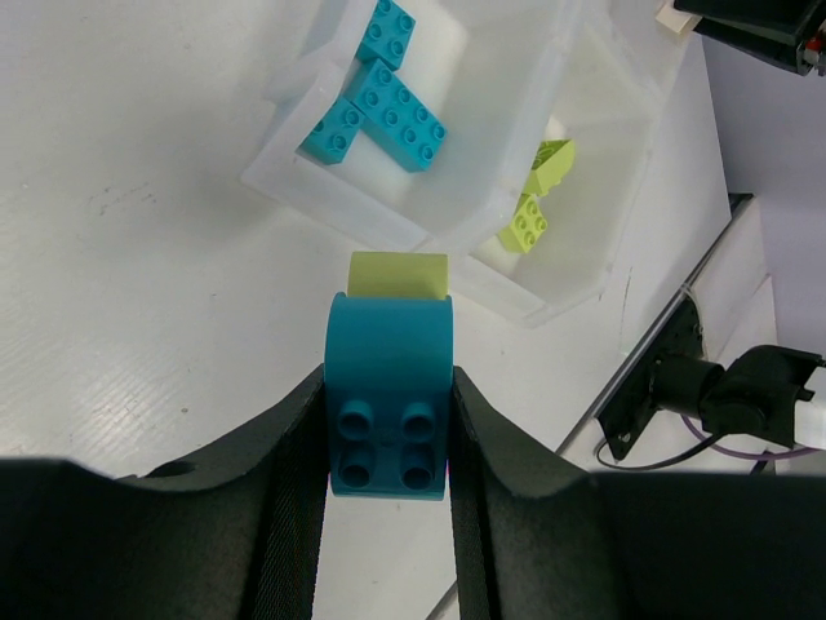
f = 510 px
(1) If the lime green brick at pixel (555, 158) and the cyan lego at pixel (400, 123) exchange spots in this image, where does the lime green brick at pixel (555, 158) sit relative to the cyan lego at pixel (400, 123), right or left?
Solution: left
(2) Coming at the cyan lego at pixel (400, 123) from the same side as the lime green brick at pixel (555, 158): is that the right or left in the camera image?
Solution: right
